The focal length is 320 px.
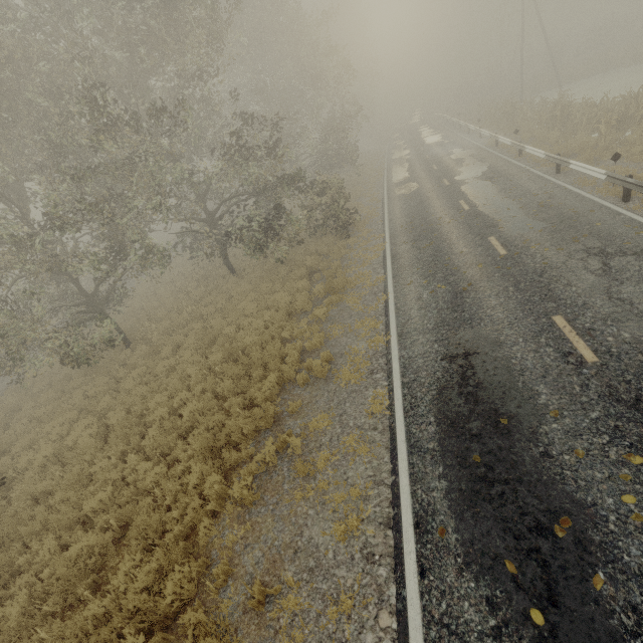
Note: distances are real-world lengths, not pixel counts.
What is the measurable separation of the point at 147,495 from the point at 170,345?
23.4ft

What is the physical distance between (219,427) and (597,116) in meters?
23.8

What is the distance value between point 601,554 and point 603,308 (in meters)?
5.07

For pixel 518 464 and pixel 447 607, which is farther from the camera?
pixel 518 464

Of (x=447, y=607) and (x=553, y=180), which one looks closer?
(x=447, y=607)

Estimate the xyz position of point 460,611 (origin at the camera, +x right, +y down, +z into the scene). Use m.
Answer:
(1.69, 3.52, 3.90)

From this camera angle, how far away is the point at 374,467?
19.8 feet

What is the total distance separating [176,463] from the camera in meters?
7.75

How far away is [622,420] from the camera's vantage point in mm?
4918

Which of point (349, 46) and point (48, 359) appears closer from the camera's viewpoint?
point (48, 359)

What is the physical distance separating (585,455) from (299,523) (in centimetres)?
465

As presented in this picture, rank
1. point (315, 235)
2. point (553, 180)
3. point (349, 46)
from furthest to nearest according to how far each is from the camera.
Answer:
point (349, 46) > point (315, 235) > point (553, 180)

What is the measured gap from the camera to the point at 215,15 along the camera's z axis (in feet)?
41.7

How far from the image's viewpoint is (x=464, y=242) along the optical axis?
11.7 meters

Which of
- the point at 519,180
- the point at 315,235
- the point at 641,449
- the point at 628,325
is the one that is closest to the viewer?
the point at 641,449

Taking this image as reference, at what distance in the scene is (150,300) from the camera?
67.4 ft

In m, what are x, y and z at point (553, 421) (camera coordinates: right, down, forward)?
(3.81, 1.65, 5.29)

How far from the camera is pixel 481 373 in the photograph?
262 inches

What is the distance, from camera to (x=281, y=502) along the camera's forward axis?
614 centimetres

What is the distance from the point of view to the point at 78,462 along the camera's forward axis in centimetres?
941

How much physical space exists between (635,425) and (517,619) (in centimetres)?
327

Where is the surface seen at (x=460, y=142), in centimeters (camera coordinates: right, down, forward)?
(1197, -1543, 2766)

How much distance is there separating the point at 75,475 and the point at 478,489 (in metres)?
9.67
